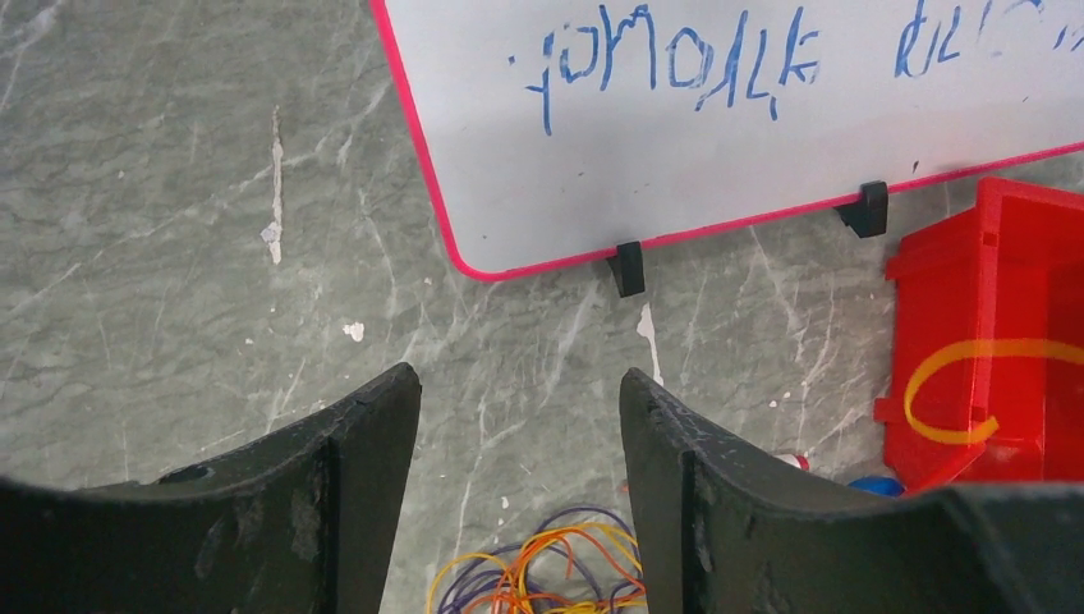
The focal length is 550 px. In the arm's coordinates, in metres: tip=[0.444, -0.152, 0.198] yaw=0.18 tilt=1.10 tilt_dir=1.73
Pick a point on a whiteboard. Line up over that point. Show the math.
Whiteboard: at (652, 122)
Where the gripper would land: (514, 403)
Gap right in the picture ~ 0.065 m
Gap up in the picture ~ 0.135 m
Picture right, in the arm's axes = (cos(yaw), sin(yaw)) = (cos(0.18), sin(0.18)) = (0.984, 0.179)
Picture up, in the arm's axes = (-sin(yaw), cos(yaw)) = (-0.179, 0.984)
Move = gap right * picture right + gap up * picture up = 0.065 * (0.984, 0.179) + 0.135 * (-0.179, 0.984) = (0.040, 0.144) m
Goal = tip + move = (0.444, -0.152) + (0.040, 0.144) = (0.484, -0.008) m
Length of the move = sqrt(0.040**2 + 0.144**2) = 0.149 m
Lined up already (within 0.02 m)? 0.149 >= 0.02, so no
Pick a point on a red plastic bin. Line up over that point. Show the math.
Red plastic bin: at (987, 269)
Where the gripper would land: (514, 403)
Gap right in the picture ~ 0.236 m
Gap up in the picture ~ 0.067 m
Picture right, in the arm's axes = (cos(yaw), sin(yaw)) = (cos(0.18), sin(0.18)) = (0.984, 0.179)
Picture up, in the arm's axes = (-sin(yaw), cos(yaw)) = (-0.179, 0.984)
Move = gap right * picture right + gap up * picture up = 0.236 * (0.984, 0.179) + 0.067 * (-0.179, 0.984) = (0.220, 0.108) m
Goal = tip + move = (0.444, -0.152) + (0.220, 0.108) = (0.664, -0.044) m
Length of the move = sqrt(0.220**2 + 0.108**2) = 0.245 m
Lined up already (within 0.02 m)? 0.245 >= 0.02, so no
